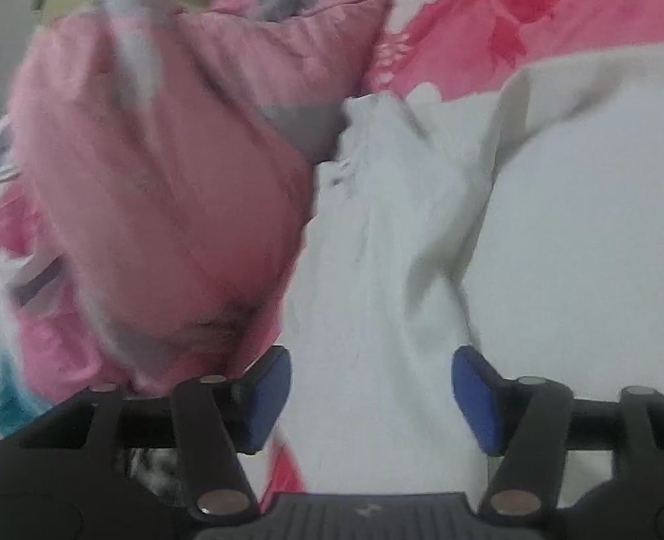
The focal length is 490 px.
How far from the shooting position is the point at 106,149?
0.57 metres

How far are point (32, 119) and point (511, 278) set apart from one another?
1.972ft

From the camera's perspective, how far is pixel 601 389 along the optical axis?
0.18 meters

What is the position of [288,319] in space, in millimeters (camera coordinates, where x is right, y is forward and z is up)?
(-54, 609, -61)

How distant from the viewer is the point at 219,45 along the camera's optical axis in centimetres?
62.5

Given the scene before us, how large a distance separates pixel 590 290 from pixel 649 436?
15.3cm

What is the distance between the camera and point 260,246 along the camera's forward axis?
671 mm

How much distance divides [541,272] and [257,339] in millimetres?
493

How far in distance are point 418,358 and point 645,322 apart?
6.84 inches

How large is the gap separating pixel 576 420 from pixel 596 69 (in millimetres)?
234

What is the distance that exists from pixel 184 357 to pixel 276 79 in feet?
1.33

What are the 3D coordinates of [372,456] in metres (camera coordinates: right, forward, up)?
(0.028, 0.341, -0.136)

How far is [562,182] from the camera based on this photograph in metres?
0.24

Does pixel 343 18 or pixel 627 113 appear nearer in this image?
pixel 627 113

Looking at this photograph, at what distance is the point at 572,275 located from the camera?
219 millimetres

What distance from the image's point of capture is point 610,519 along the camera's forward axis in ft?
0.16

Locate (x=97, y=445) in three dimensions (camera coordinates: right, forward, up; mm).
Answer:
(-40, 73, -29)

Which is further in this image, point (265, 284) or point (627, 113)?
point (265, 284)

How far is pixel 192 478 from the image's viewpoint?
2.65 inches

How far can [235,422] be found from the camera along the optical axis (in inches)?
3.82
